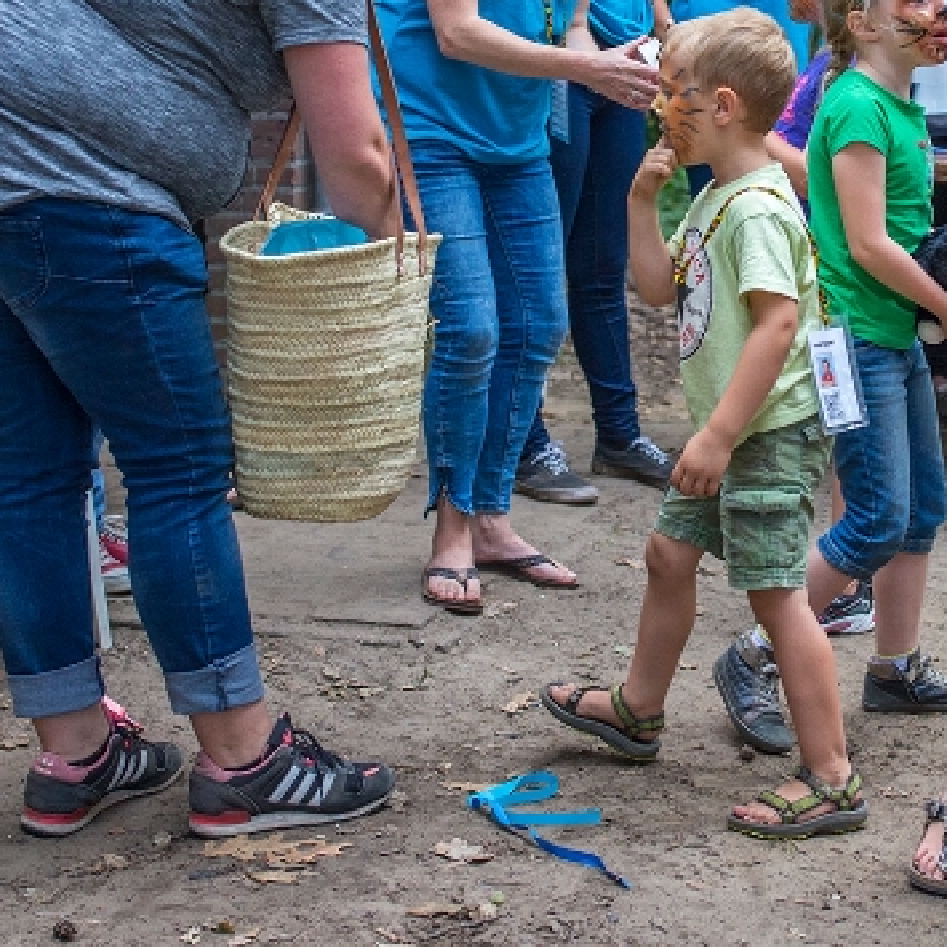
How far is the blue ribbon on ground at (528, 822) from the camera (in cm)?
366.2
